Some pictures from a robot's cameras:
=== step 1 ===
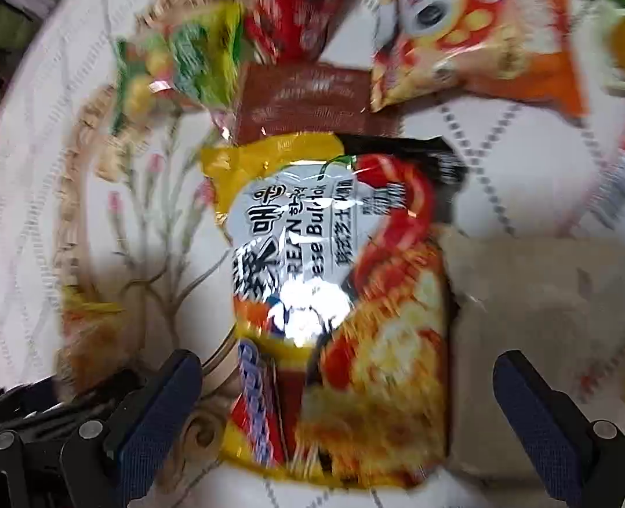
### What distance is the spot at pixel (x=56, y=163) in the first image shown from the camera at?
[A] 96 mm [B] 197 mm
B

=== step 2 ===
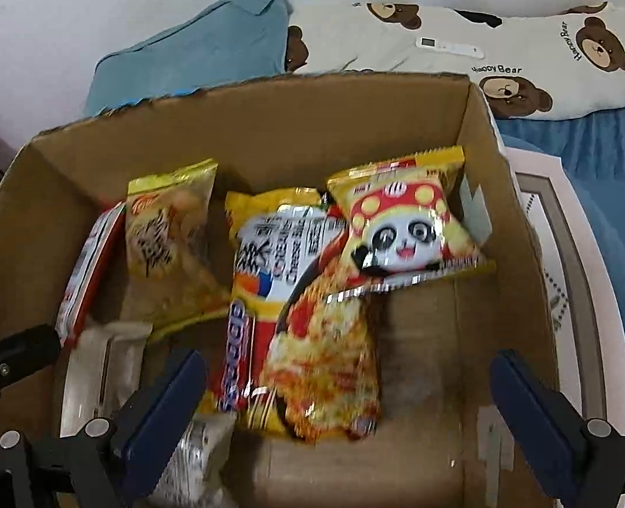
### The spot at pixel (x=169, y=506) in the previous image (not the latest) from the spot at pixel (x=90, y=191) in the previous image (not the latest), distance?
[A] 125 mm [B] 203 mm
B

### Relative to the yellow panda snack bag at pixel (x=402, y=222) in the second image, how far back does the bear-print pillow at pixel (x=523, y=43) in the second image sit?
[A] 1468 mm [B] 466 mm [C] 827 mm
B

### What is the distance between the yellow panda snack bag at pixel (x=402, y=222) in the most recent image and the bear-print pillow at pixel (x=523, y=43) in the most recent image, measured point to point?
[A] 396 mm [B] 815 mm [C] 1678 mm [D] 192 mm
B

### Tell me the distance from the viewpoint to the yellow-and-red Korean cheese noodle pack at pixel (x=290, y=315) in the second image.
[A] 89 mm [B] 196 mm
B

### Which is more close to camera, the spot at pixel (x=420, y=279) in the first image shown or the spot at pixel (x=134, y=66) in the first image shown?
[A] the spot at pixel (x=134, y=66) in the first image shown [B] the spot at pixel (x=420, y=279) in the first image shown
B

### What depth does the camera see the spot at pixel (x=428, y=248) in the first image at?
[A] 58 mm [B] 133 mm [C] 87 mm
B

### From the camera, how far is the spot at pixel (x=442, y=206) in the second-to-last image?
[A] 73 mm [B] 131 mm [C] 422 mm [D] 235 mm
B

